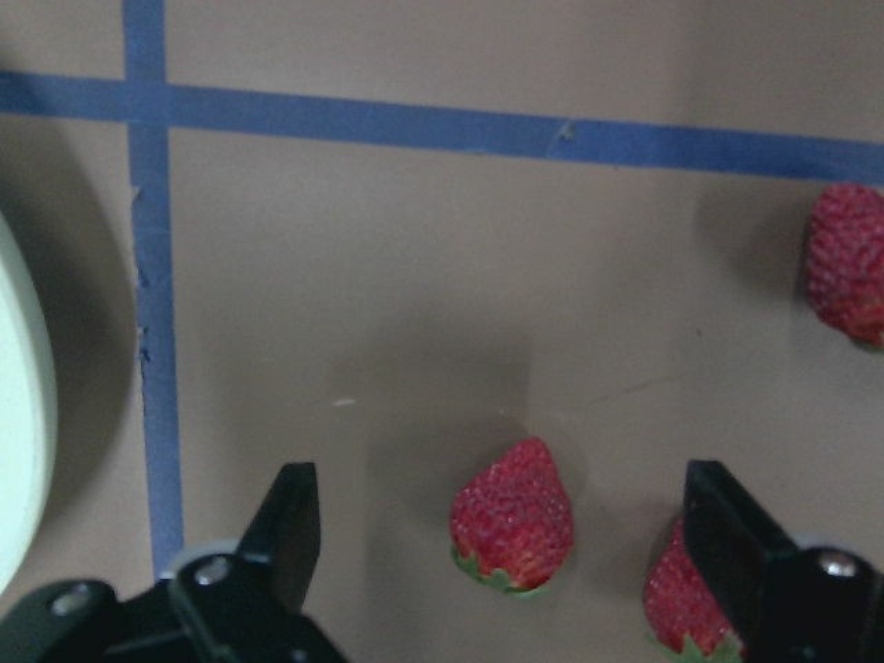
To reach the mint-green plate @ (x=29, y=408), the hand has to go left.
